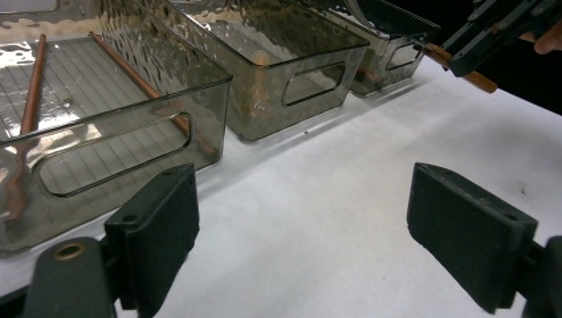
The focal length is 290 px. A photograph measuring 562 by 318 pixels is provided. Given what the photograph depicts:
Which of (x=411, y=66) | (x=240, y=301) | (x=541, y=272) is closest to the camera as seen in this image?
(x=541, y=272)

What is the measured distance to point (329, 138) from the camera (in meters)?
0.29

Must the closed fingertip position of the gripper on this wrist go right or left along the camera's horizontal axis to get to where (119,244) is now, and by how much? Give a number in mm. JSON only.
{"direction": "left", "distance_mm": 44}

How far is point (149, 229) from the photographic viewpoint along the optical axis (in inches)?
2.49

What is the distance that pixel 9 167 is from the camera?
12.6 centimetres

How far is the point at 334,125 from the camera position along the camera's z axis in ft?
1.02

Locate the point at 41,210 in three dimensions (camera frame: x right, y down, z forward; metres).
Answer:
(-0.125, 0.027, 0.149)

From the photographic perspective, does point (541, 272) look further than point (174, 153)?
No

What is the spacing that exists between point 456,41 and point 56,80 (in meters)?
0.38

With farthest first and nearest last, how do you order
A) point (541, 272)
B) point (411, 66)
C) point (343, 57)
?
point (411, 66)
point (343, 57)
point (541, 272)

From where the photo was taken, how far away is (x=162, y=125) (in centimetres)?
25.3

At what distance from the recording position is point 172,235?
0.248 feet

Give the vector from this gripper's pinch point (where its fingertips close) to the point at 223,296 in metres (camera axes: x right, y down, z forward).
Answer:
(-0.042, 0.071, 0.050)

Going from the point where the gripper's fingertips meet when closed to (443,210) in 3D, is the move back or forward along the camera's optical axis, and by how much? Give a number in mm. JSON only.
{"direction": "back", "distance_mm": 31}

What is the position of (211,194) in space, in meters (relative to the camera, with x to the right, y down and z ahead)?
(-0.052, 0.026, 0.214)

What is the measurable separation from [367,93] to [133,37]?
0.908 ft

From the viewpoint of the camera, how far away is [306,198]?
22.9 centimetres

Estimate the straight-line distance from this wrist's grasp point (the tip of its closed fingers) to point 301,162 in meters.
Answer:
0.15

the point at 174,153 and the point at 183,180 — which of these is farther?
the point at 174,153

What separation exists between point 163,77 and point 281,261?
0.638 ft

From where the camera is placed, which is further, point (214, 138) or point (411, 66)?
point (411, 66)

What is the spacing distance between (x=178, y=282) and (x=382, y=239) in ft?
0.47

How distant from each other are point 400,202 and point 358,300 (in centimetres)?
10.2

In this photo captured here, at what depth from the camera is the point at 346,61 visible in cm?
28.2

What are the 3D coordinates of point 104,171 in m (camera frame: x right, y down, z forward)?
(-0.126, 0.009, 0.204)

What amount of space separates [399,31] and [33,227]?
487 mm

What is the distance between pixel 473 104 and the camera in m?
0.42
